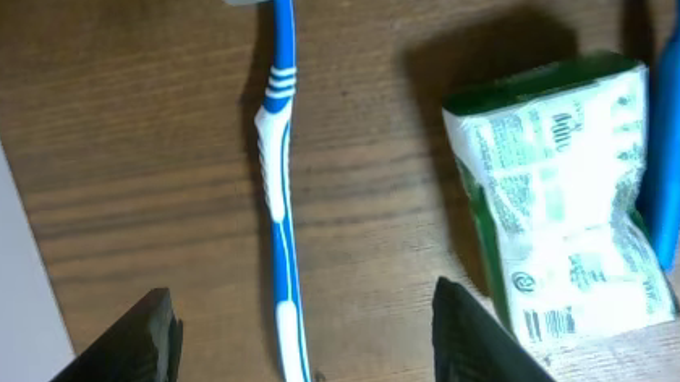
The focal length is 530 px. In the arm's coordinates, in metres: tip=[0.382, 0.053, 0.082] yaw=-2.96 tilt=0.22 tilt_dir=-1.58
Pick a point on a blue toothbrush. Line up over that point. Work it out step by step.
Blue toothbrush: at (279, 143)
Where the gripper would land: (272, 178)
Gap right in the image: about 0.002 m
Gap up in the image: about 0.012 m
Image right, in the arm's axes = (cos(yaw), sin(yaw)) = (cos(-2.96), sin(-2.96)) = (-0.984, -0.181)
Image up, in the arm's axes = (-sin(yaw), cos(yaw)) = (0.181, -0.984)
Move = gap right * image right + gap up * image up = 0.002 * (-0.984, -0.181) + 0.012 * (0.181, -0.984) = (0.000, -0.012) m
Goal = tip + move = (0.382, 0.053) + (0.000, -0.012) = (0.382, 0.041) m
Distance to move = sqrt(0.000^2 + (-0.012)^2) = 0.012 m
Already lined up (within 0.02 m)? 0.012 < 0.02, so yes
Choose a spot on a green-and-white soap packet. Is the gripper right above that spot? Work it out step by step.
Green-and-white soap packet: at (562, 216)
Where the gripper would land: (272, 178)
Gap right in the image: about 0.087 m
Gap up in the image: about -0.006 m
Image right, in the arm's axes = (cos(yaw), sin(yaw)) = (cos(-2.96), sin(-2.96)) = (-0.984, -0.181)
Image up, in the arm's axes = (-sin(yaw), cos(yaw)) = (0.181, -0.984)
Move = gap right * image right + gap up * image up = 0.087 * (-0.984, -0.181) + (-0.006) * (0.181, -0.984) = (-0.087, -0.010) m
Goal = tip + move = (0.382, 0.053) + (-0.087, -0.010) = (0.295, 0.043) m
Distance to move = sqrt((-0.087)^2 + (-0.010)^2) = 0.088 m
Lined up (within 0.02 m)? 0.088 >= 0.02, so no
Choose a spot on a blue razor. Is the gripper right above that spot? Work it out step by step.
Blue razor: at (674, 110)
Where the gripper would land: (272, 178)
Gap right in the image: about 0.129 m
Gap up in the image: about 0.024 m
Image right, in the arm's axes = (cos(yaw), sin(yaw)) = (cos(-2.96), sin(-2.96)) = (-0.984, -0.181)
Image up, in the arm's axes = (-sin(yaw), cos(yaw)) = (0.181, -0.984)
Move = gap right * image right + gap up * image up = 0.129 * (-0.984, -0.181) + 0.024 * (0.181, -0.984) = (-0.123, -0.047) m
Goal = tip + move = (0.382, 0.053) + (-0.123, -0.047) = (0.259, 0.006) m
Distance to move = sqrt((-0.123)^2 + (-0.047)^2) = 0.132 m
Lined up (within 0.02 m)? 0.132 >= 0.02, so no
